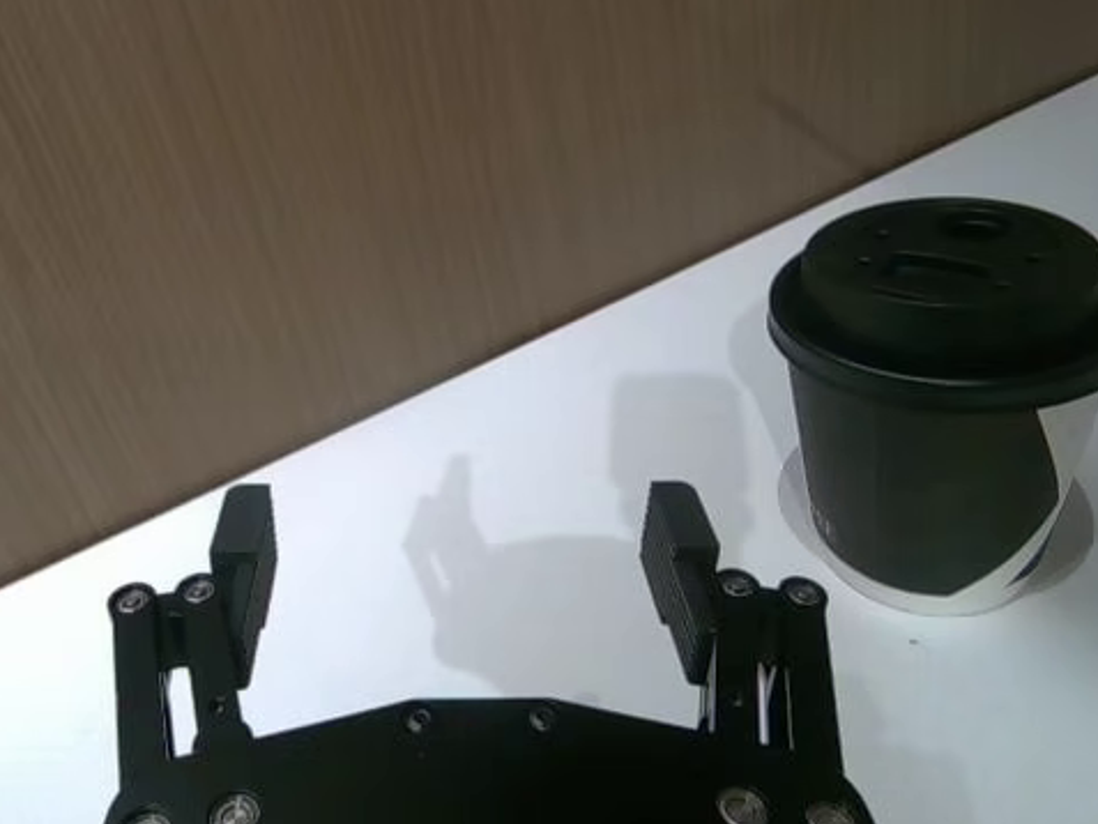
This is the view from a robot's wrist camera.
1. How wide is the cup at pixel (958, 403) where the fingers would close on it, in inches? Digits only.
3.4
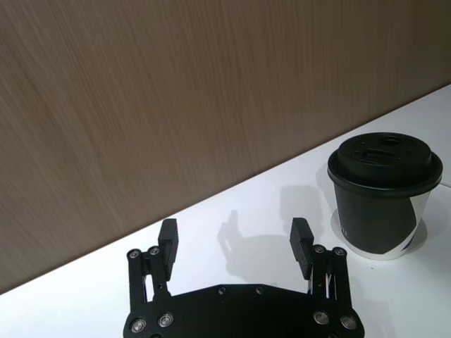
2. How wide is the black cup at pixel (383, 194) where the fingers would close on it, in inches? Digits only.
3.4
